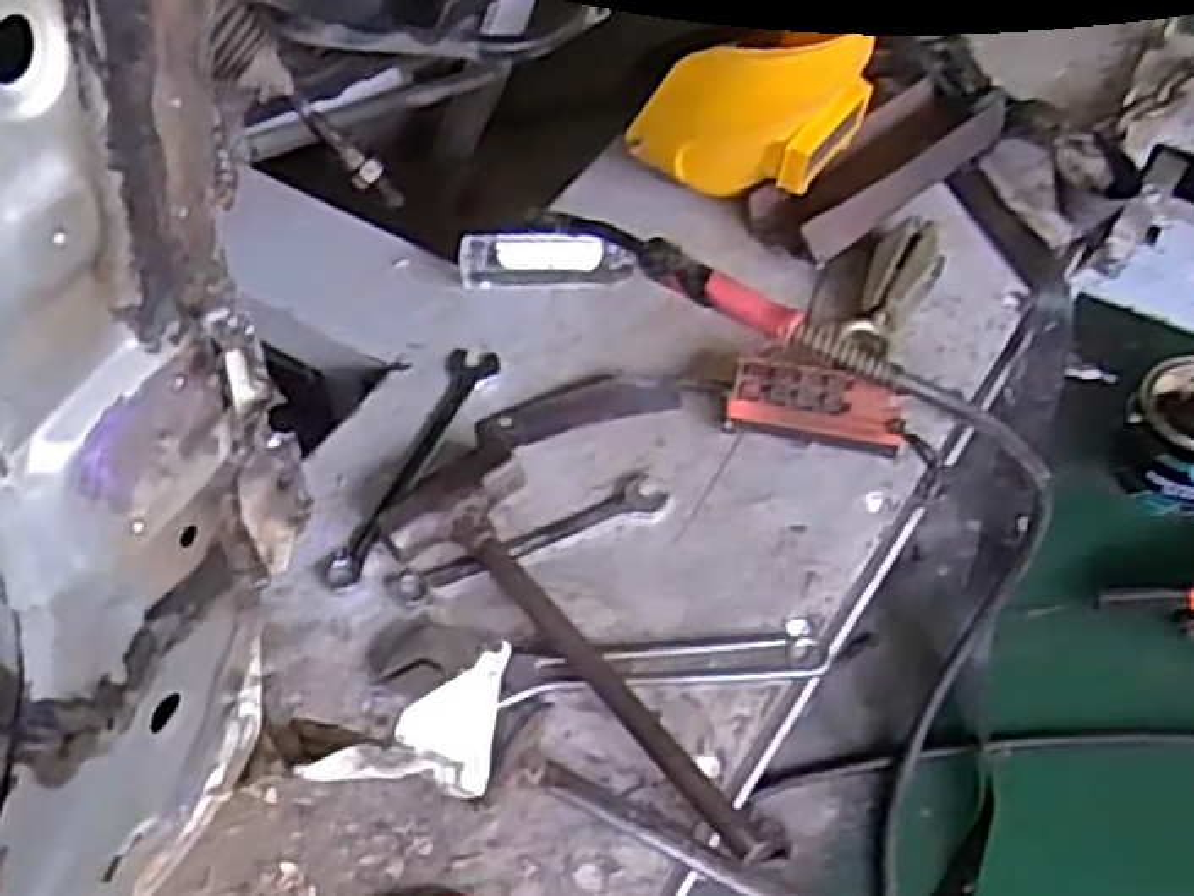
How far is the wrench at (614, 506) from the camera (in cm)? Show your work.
Opposite edges: (391, 587), (660, 488)
Physical span across the view ≈ 25.4 cm
Span in the image = √((660 - 391)² + (587 - 488)²) = 287 px
Focal length ≈ 1270 px
Depth = focal length · physical span / span in the image = 1270 · 25.4 / 287 = 112.4 cm
